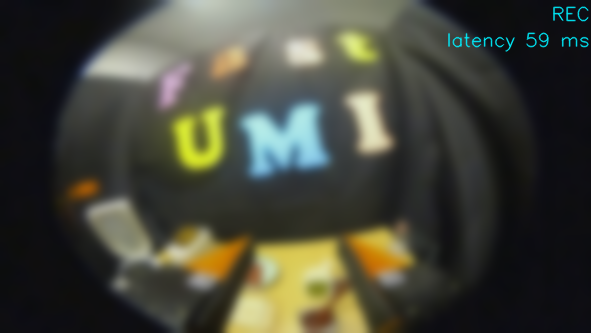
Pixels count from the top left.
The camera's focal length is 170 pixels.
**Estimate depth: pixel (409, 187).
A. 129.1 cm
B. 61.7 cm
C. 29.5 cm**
B

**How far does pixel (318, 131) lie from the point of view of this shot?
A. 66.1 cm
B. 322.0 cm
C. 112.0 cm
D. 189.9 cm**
A

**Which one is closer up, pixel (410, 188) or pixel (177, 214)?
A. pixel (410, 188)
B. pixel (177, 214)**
A

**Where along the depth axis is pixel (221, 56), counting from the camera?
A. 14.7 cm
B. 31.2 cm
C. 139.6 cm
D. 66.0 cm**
D

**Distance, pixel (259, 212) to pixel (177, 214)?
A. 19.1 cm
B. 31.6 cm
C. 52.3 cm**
C

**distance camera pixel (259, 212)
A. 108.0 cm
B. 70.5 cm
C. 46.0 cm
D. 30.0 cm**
B

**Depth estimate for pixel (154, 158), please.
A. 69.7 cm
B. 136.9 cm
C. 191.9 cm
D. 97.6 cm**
A

